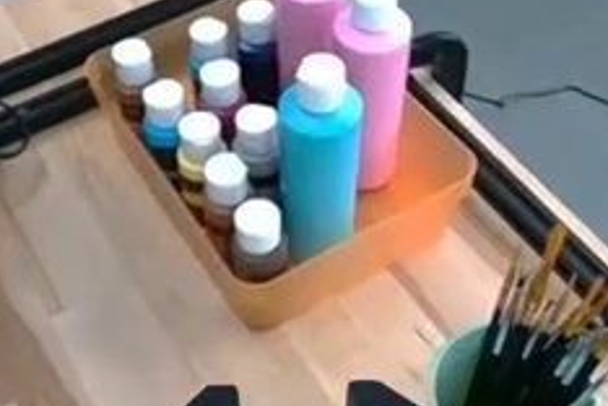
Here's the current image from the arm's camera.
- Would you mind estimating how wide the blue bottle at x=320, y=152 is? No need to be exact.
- 5 cm
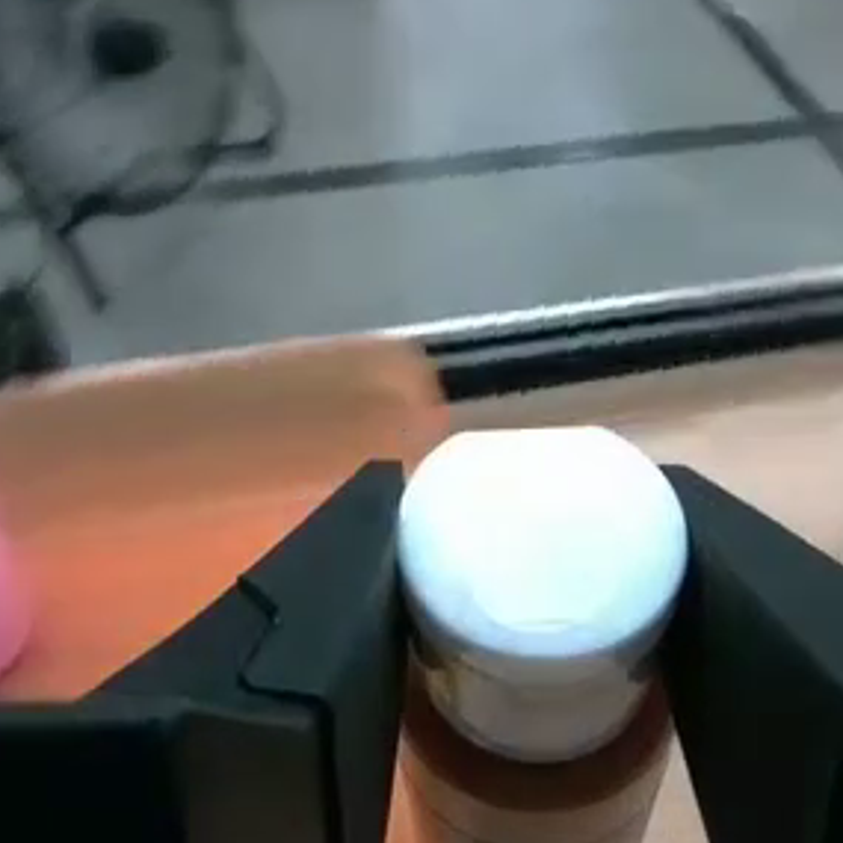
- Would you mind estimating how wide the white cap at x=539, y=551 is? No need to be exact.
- 2 cm
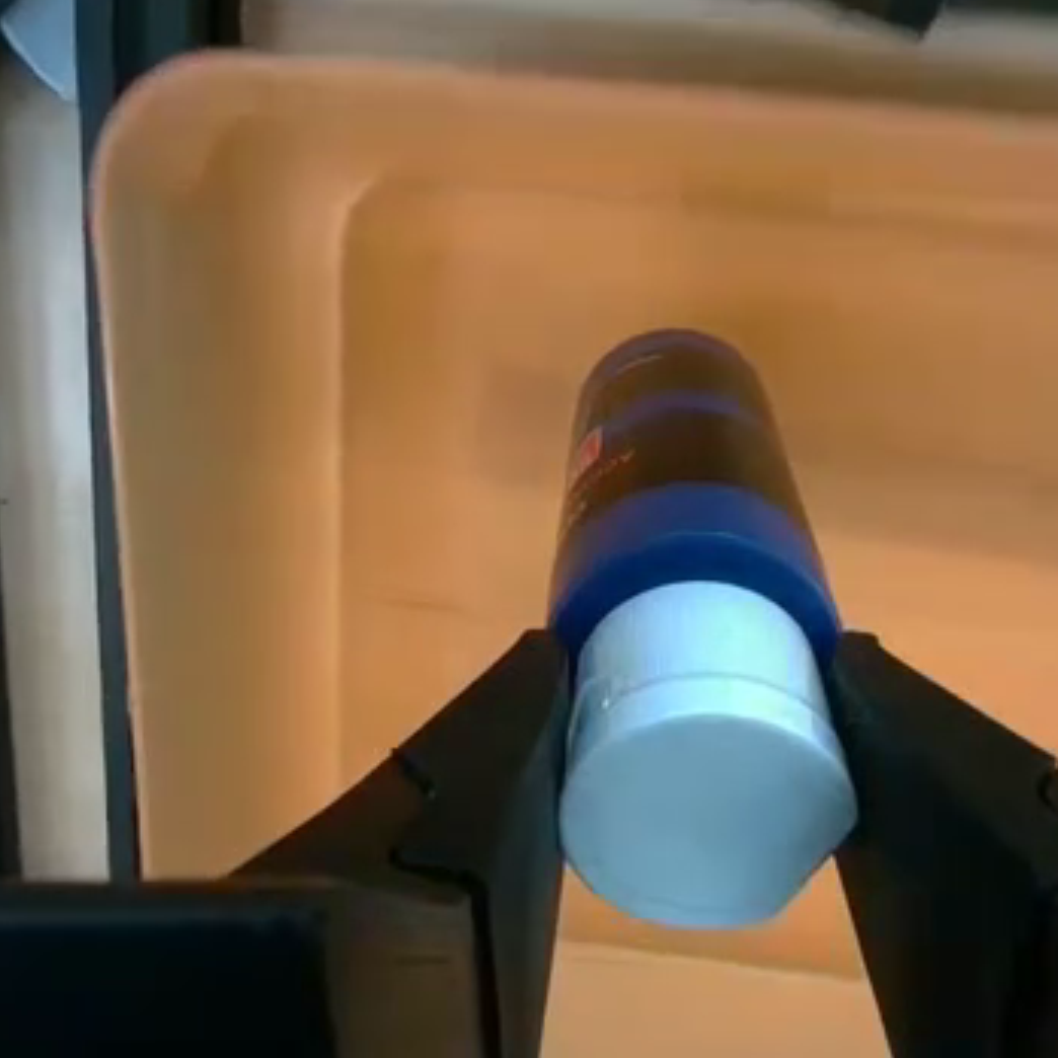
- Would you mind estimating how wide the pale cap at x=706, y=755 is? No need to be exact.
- 2 cm
